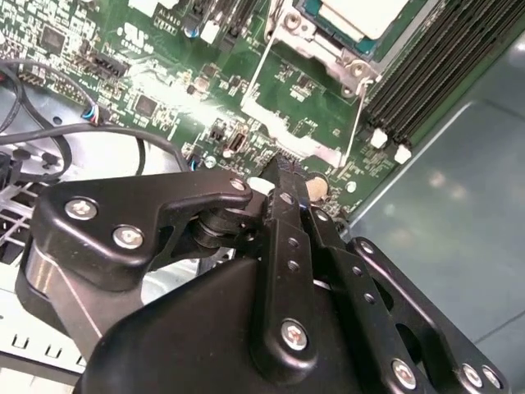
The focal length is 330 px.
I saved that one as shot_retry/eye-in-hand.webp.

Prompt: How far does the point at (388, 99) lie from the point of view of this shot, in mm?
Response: 199mm

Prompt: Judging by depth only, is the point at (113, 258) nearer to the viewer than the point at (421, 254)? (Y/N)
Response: Y

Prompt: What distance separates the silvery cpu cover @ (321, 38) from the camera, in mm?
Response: 176mm

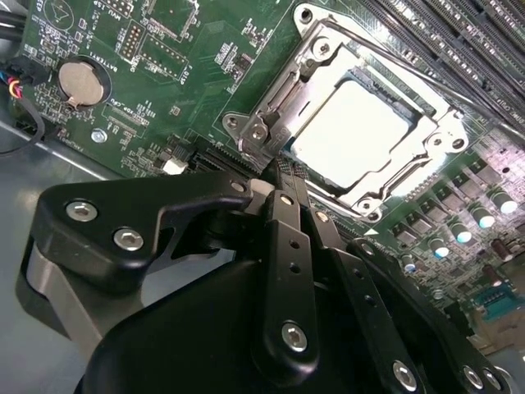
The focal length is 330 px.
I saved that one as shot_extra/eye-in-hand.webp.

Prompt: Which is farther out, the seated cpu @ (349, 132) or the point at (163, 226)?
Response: The seated cpu @ (349, 132)

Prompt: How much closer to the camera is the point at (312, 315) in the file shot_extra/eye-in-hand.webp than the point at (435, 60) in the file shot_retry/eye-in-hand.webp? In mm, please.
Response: 117mm

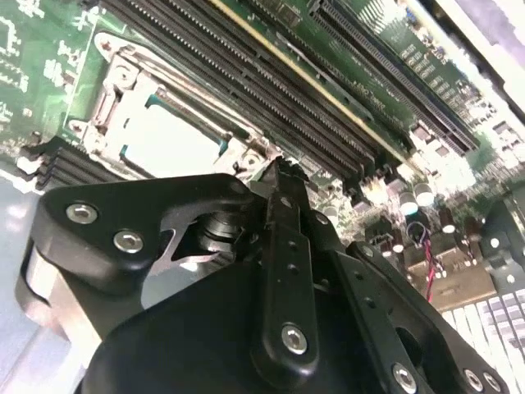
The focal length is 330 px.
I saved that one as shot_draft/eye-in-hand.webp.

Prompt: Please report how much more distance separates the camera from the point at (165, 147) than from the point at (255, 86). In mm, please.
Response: 24mm

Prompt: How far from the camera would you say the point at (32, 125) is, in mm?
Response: 178mm

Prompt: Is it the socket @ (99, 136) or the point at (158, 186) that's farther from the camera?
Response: The socket @ (99, 136)

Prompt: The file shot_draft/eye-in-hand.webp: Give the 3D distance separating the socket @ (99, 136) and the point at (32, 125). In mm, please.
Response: 44mm

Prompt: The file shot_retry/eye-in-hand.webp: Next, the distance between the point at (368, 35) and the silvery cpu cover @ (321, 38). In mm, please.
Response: 24mm

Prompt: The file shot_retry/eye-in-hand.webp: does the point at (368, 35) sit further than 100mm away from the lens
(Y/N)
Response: Y

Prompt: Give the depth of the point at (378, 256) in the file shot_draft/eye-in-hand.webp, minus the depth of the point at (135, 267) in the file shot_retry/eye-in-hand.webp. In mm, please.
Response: 50mm

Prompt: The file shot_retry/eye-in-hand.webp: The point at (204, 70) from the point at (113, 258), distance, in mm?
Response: 151mm

